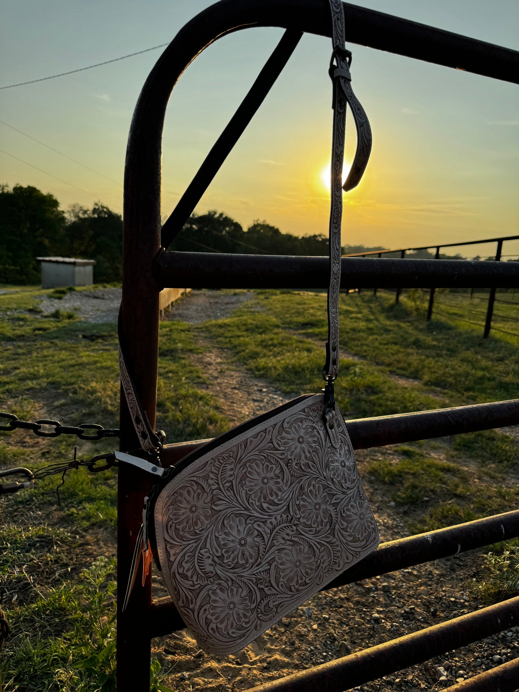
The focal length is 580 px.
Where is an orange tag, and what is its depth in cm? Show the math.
Position in the image: (147, 562)
Edges: (143, 585), (149, 541)
Size in the image = sqrt((149 - 143)^2 + (585 - 541)^2) = 44 px
Actual size ≈ 5.2 cm
Depth = focal length * actual size / size in the image = 580 * 5.2 / 44 = 68.5 cm
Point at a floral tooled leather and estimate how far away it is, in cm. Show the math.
Position in the image: (262, 525)
Edges: (185, 621), (343, 423)
Size in the image = sqrt((343 - 185)^2 + (621 - 423)^2) = 253 px
Actual size ≈ 28.8 cm
Depth = focal length * actual size / size in the image = 580 * 28.8 / 253 = 66.0 cm
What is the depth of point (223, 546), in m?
0.648
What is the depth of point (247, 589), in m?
0.653
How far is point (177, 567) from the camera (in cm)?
63.9
